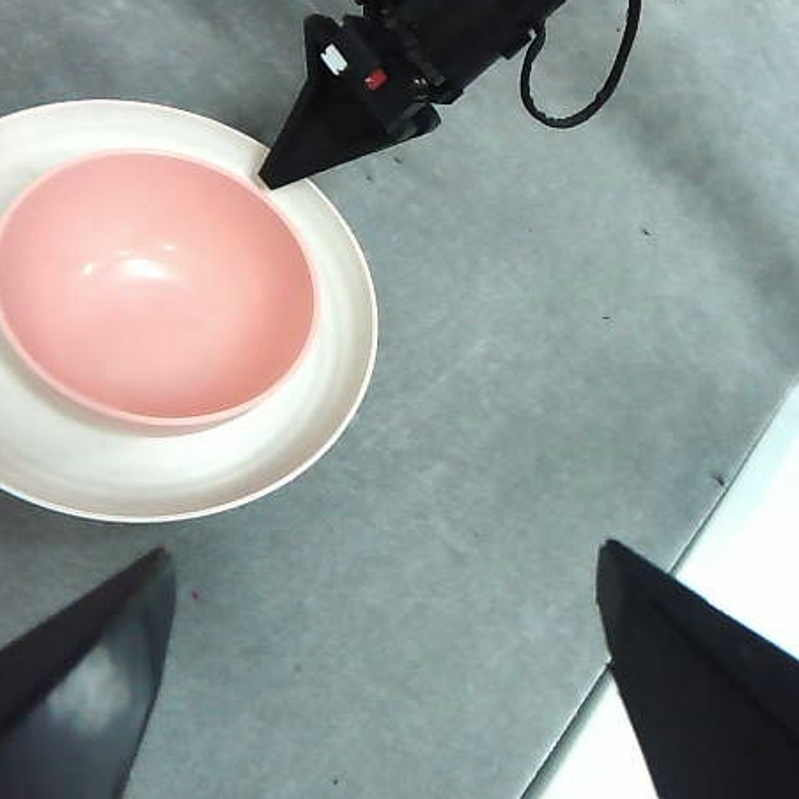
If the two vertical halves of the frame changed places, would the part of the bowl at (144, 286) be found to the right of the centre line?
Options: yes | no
yes
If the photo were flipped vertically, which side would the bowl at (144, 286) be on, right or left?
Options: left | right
left
